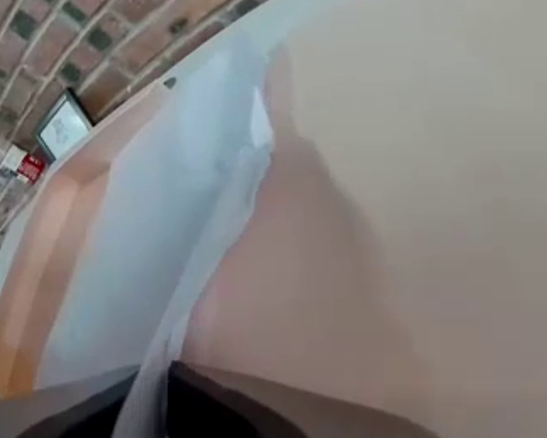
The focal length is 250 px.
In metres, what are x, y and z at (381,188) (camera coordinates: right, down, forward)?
(0.057, -0.016, 0.142)

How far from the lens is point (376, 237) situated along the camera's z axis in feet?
0.43

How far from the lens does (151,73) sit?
373 mm

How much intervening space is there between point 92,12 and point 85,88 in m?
0.14

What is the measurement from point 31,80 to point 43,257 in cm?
35.2

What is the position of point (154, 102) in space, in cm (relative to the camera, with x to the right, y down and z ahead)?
(-9.8, -10.8, 20.3)

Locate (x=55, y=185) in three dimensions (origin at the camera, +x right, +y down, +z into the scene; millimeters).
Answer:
(-259, -49, 234)

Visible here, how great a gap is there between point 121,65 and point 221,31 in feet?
0.57

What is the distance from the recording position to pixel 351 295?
12.3 centimetres

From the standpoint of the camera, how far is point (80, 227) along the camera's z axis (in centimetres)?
23.7

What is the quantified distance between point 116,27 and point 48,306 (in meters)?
0.42

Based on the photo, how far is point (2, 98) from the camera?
11.06 inches

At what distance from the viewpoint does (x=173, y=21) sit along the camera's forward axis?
0.32 meters

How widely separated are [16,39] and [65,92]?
12.9 cm

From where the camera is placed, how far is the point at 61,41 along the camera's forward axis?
10.67 inches

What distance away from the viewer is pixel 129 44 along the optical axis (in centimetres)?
32.3

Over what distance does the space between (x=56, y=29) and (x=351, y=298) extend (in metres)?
0.51

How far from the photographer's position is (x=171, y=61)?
0.37 meters
